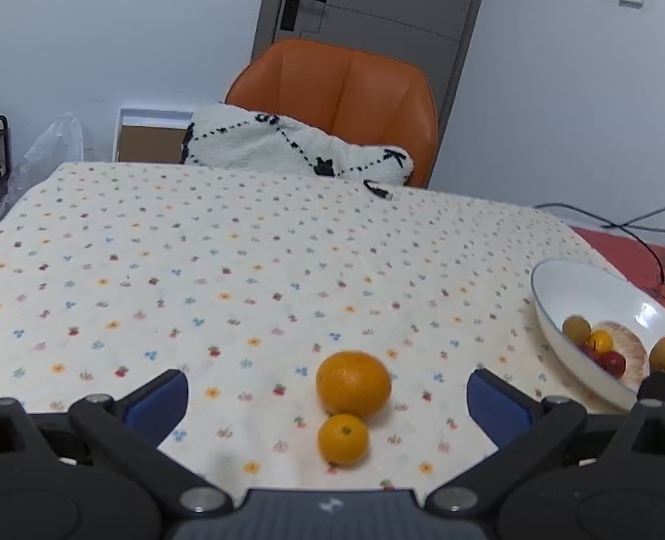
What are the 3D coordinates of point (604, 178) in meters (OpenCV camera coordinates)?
(0.754, -0.255, 1.005)

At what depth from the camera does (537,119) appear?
125.4 centimetres

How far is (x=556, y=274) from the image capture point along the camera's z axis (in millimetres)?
361

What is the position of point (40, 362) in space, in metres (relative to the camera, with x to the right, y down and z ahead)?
(-0.162, 0.052, 0.196)

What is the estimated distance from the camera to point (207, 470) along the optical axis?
6.87 inches

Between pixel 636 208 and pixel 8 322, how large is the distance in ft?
3.99

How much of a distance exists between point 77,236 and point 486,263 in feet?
1.25

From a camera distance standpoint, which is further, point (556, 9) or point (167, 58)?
point (167, 58)

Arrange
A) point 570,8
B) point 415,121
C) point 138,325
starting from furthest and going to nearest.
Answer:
point 570,8, point 415,121, point 138,325

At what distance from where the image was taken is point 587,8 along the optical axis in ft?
3.20

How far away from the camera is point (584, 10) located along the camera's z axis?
3.252 ft

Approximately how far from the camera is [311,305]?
301 mm

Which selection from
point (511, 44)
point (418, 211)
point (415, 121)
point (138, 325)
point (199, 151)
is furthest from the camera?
point (511, 44)

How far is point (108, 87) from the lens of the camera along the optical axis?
4.527 ft

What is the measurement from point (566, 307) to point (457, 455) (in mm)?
216

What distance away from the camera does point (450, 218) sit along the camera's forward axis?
0.51 metres

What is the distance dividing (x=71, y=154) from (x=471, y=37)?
5.378 feet

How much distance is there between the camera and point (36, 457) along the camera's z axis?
0.06 metres

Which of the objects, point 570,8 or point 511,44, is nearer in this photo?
point 570,8

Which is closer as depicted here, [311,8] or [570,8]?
[570,8]

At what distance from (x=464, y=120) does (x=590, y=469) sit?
1799mm

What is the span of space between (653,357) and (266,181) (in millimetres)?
431

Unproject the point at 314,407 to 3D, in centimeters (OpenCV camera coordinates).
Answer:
(-1.0, 7.4, 22.3)
